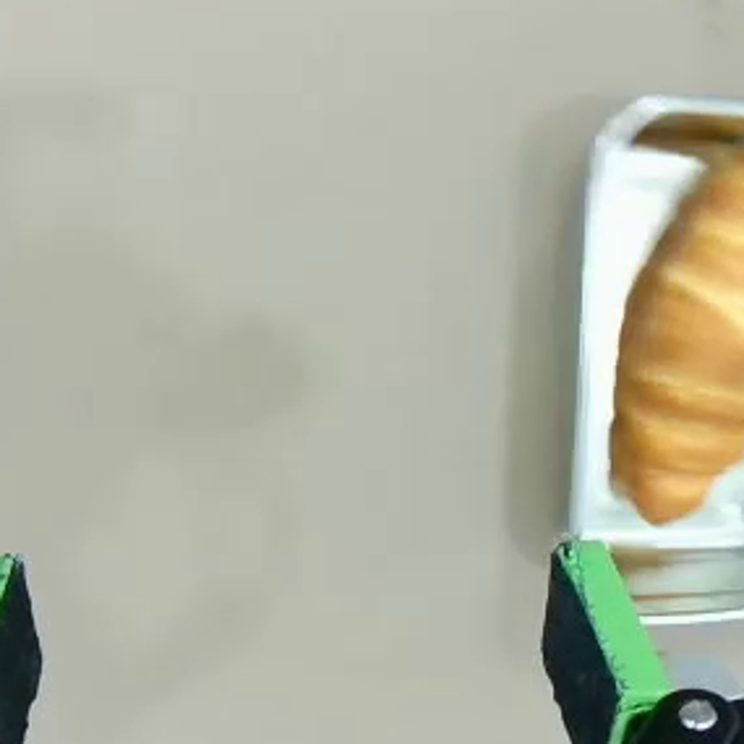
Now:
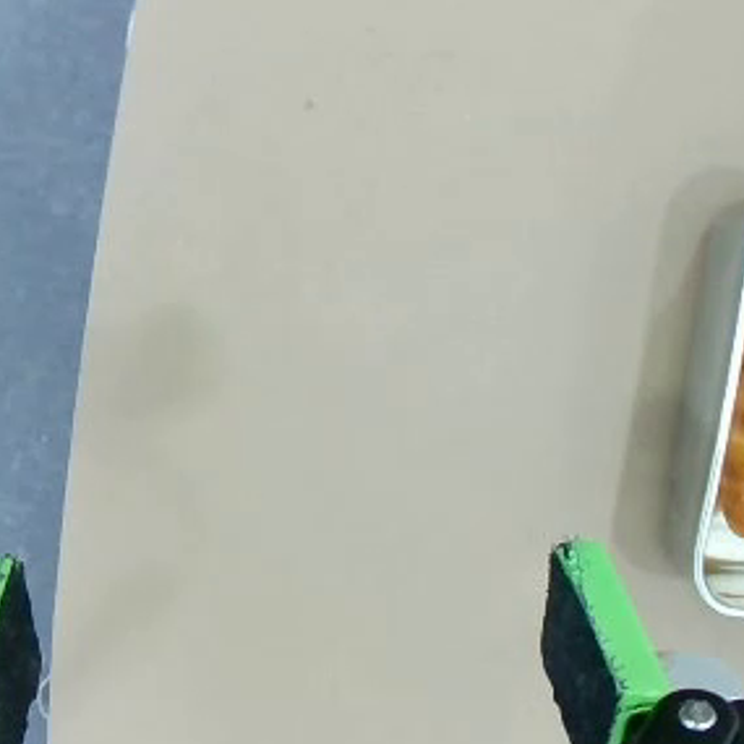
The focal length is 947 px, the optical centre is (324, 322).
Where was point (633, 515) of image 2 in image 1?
[524, 508]
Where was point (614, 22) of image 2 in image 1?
out of view
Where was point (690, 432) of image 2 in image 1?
[579, 409]
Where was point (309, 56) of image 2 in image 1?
[85, 48]
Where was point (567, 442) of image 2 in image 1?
[432, 434]
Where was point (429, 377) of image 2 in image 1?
[260, 378]
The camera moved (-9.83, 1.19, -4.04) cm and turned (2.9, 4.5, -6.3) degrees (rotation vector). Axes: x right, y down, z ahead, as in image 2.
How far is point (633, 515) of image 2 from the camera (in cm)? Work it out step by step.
Match in image 1: (524, 508)
Lens distortion: too large to triangulate
Depth ≈ 40.9 cm
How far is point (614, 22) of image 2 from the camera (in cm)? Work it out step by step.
Match in image 1: out of view, so can't triangulate
Depth ≈ 38.7 cm
